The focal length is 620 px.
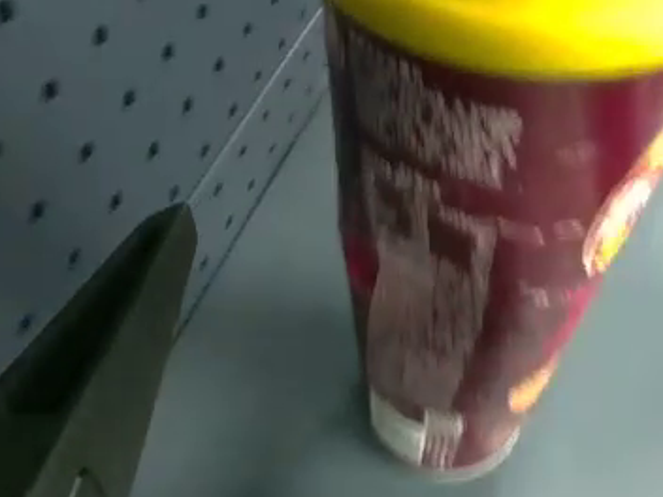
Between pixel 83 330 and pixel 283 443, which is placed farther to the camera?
pixel 283 443

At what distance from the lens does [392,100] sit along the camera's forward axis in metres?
0.10

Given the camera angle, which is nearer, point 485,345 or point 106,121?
point 485,345

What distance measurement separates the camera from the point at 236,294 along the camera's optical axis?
0.30 metres

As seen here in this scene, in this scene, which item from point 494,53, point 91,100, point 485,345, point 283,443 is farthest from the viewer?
point 283,443

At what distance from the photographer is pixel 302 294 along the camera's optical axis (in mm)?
293

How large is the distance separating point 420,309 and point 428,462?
10.9 centimetres

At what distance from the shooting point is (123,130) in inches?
8.85

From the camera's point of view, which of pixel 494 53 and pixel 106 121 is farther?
pixel 106 121

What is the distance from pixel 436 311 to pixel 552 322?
28 millimetres

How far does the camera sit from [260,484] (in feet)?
0.80

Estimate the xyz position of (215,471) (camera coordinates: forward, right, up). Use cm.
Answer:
(24.9, -4.5, -8.9)

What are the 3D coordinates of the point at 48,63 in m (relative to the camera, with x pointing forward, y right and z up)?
(0.188, -0.082, 0.054)

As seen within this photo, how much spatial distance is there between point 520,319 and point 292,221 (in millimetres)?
198

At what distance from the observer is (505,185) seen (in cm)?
9.9

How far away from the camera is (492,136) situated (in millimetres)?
92

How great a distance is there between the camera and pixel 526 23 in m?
0.07

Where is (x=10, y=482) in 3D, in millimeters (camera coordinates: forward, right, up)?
(70, -34, -25)

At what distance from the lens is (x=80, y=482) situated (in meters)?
0.08

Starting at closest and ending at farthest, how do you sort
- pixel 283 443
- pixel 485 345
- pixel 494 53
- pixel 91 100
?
pixel 494 53, pixel 485 345, pixel 91 100, pixel 283 443

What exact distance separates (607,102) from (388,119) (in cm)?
3.3

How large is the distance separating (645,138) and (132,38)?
18.1cm

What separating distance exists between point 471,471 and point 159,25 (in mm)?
200
